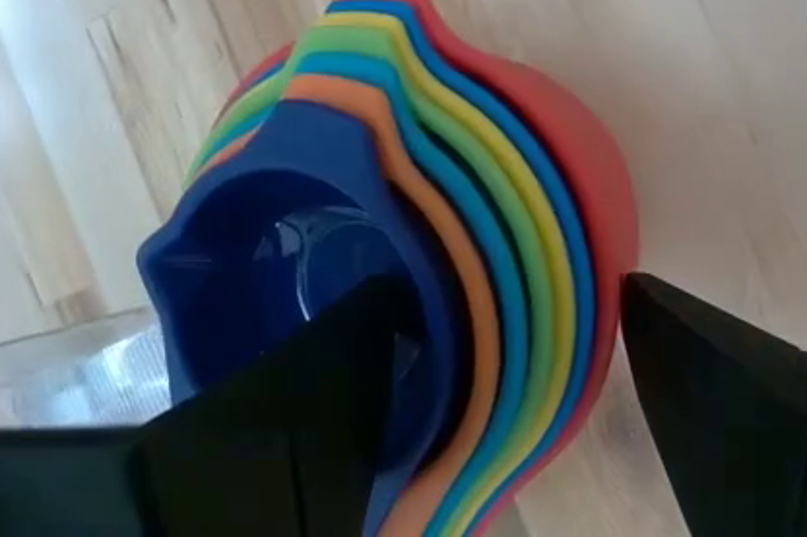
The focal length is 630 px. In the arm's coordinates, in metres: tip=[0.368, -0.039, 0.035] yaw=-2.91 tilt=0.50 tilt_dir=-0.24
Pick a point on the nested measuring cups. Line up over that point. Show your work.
Nested measuring cups: at (408, 229)
Where the gripper would land: (508, 304)
Gap right in the picture ~ -0.007 m
Gap up in the picture ~ 0.017 m
Picture right, in the arm's axes = (cos(yaw), sin(yaw)) = (cos(-2.91), sin(-2.91)) = (-0.973, -0.230)
Picture up, in the arm's axes = (-sin(yaw), cos(yaw)) = (0.230, -0.973)
Move = gap right * picture right + gap up * picture up = -0.007 * (-0.973, -0.230) + 0.017 * (0.230, -0.973) = (0.011, -0.015) m
Target = tip + move = (0.368, -0.039) + (0.011, -0.015) = (0.379, -0.054) m
Length of the move = sqrt(0.011**2 + (-0.015)**2) = 0.019 m
Lined up before moving (within 0.02 m)? 0.019 < 0.02, so yes
